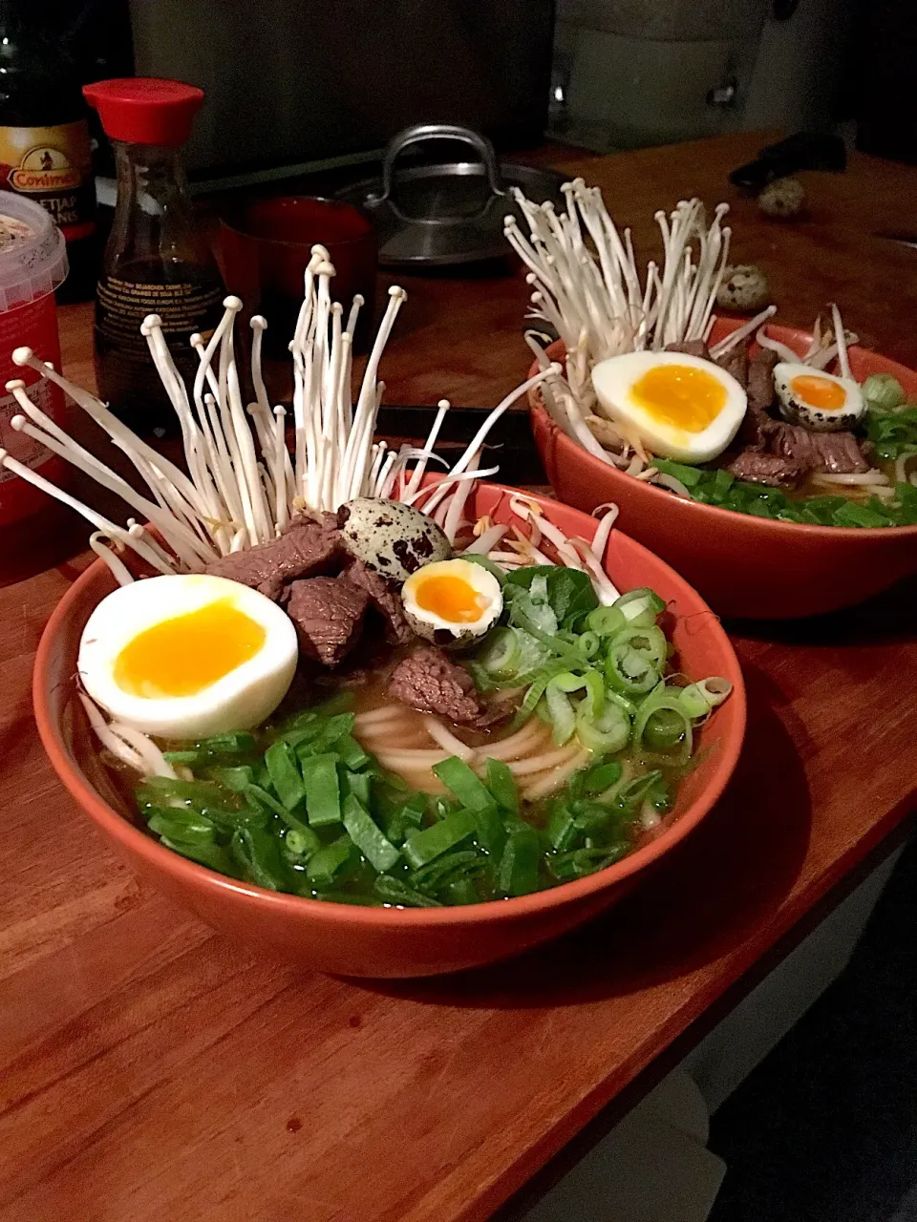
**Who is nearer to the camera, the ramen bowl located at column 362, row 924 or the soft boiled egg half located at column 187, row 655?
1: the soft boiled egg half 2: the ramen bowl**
2

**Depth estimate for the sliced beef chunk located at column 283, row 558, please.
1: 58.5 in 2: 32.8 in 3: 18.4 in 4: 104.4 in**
3

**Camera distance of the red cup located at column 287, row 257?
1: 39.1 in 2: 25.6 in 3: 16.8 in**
2

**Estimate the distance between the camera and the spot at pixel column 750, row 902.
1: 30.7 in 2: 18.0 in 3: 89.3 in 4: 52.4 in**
2

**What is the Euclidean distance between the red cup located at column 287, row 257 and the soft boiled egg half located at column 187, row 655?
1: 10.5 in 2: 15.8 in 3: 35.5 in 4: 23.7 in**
1

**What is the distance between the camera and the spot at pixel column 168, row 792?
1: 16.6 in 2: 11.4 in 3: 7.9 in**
1

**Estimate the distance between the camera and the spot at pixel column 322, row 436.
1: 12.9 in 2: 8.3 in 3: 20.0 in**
3

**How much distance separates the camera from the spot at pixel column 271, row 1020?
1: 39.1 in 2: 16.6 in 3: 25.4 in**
2

